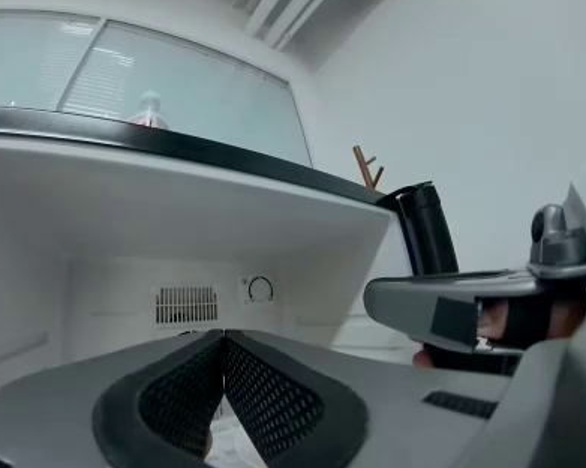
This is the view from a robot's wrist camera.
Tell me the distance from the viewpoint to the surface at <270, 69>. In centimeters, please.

113.9 cm, roughly.

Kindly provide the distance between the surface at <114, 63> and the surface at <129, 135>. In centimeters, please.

Roughly 93.5 cm in a straight line.

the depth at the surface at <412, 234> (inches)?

Somewhere near 10.2 in.

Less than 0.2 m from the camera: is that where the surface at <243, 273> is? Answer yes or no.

no

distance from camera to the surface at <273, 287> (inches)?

Approximately 14.6 in.

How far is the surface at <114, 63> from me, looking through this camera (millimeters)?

Maybe 540 mm.

